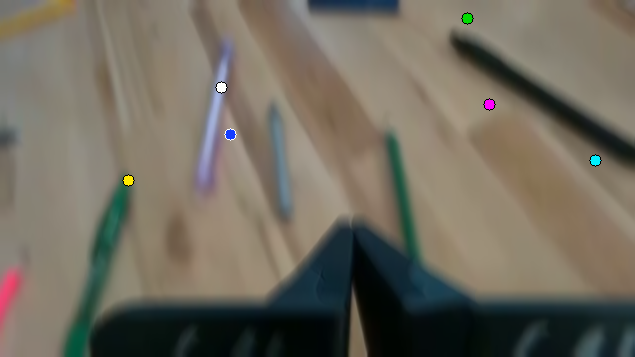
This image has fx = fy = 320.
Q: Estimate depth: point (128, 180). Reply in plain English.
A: Estimated at 23.3 centimetres.
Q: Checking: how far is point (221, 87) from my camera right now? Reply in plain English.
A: It's about 25.1 centimetres away.
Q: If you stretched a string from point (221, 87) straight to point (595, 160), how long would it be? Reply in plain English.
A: My estimate is 25.3 centimetres.
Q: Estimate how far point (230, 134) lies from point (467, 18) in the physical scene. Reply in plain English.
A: Around 19.8 centimetres.
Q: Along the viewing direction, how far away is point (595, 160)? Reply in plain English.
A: Somewhere near 18.3 centimetres.
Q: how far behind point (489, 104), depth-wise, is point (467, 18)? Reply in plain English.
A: About 3.2 centimetres further away.
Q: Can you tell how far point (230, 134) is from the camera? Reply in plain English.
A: 23.6 centimetres from the camera.
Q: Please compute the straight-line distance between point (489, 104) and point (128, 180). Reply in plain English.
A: 25.7 centimetres
